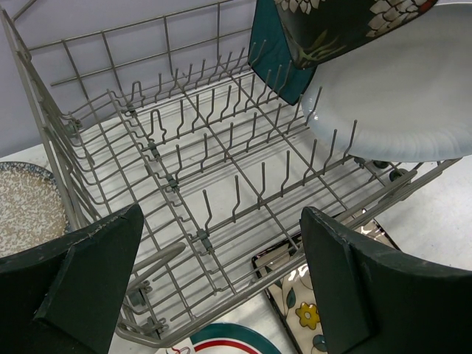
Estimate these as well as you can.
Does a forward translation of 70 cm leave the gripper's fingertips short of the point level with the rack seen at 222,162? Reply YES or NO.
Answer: NO
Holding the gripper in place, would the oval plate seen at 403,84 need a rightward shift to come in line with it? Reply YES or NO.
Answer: NO
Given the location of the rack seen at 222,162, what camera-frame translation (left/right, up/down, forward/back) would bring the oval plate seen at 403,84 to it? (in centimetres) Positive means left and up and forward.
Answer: [25.6, -10.2, 12.0]
